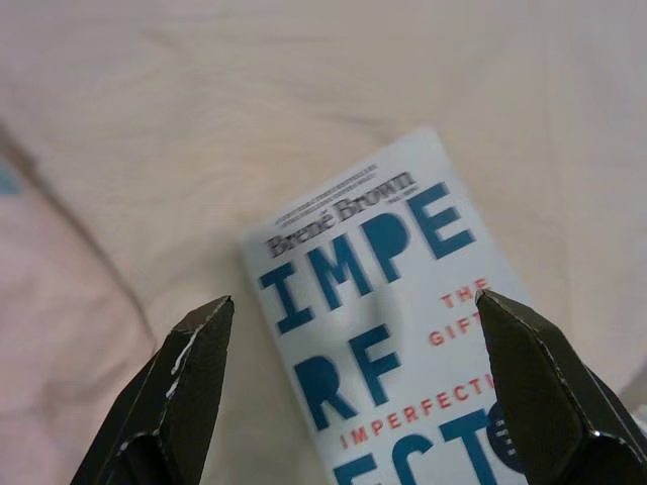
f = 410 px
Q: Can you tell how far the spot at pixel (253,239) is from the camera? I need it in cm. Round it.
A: 26 centimeters
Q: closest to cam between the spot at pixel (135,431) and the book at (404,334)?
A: the spot at pixel (135,431)
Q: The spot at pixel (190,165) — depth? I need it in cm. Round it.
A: 28 centimeters
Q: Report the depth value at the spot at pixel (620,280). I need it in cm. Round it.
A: 23 centimeters
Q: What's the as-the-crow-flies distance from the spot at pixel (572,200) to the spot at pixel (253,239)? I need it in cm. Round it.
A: 20 centimeters
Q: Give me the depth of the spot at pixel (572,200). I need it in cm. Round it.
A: 24 centimeters
